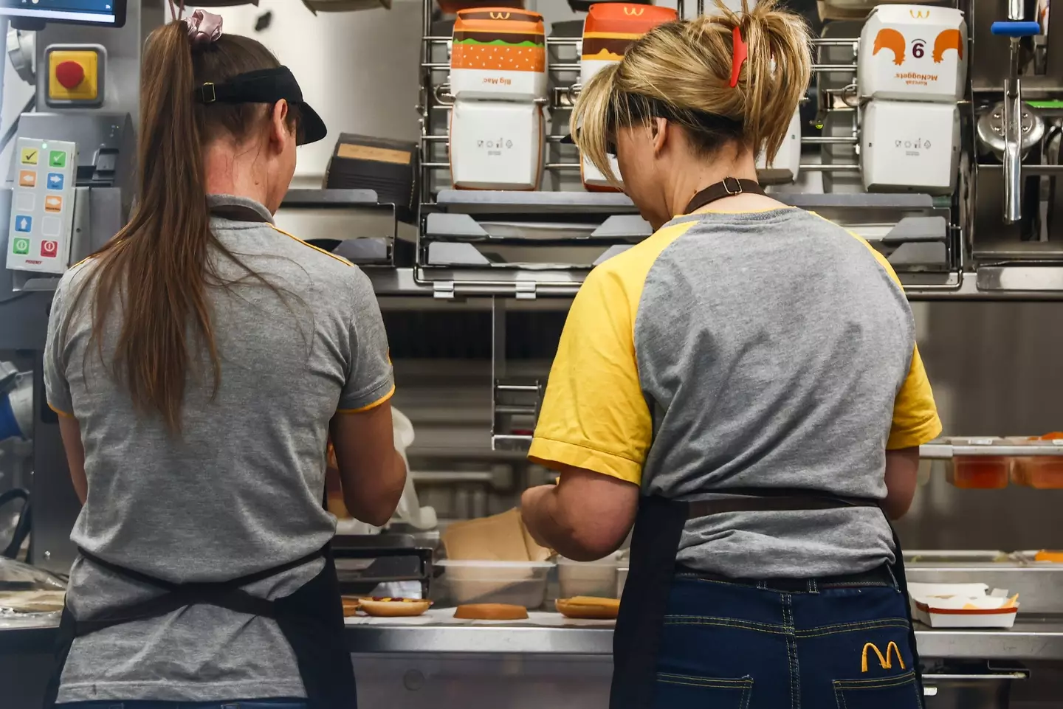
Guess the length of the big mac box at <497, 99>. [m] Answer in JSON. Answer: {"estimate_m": 0.27}
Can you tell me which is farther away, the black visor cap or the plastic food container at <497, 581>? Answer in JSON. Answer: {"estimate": "plastic food container"}
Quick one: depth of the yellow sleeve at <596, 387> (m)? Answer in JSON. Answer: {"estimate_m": 1.65}
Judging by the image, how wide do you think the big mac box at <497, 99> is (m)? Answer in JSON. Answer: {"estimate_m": 0.14}
